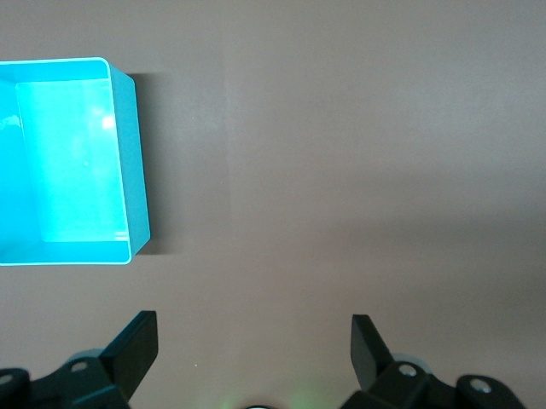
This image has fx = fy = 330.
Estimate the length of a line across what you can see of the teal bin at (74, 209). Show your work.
Actual size ≈ 32.9 cm
Edge pixels: (72, 59), (75, 264)
Size in pixels = √((75 - 72)² + (264 - 59)²) = 205 px
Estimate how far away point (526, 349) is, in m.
0.649
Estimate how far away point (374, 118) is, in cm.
57.5
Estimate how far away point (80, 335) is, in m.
0.684
